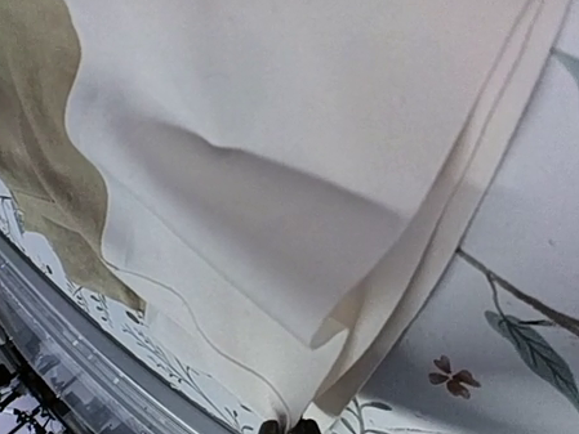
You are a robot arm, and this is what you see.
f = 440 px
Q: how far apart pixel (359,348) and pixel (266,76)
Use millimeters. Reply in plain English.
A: About 56 millimeters.
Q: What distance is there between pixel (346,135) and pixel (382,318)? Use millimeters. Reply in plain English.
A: 35 millimeters
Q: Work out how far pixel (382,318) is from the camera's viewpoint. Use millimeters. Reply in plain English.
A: Its depth is about 79 millimeters.
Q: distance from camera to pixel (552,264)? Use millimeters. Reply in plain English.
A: Roughly 55 millimeters from the viewpoint.
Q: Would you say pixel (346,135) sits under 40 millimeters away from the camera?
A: No.
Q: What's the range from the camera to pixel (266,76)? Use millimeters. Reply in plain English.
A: Looks like 68 millimeters.
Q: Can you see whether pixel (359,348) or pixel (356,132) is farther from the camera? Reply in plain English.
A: pixel (359,348)
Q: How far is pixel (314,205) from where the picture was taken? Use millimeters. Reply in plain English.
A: Around 76 millimeters.
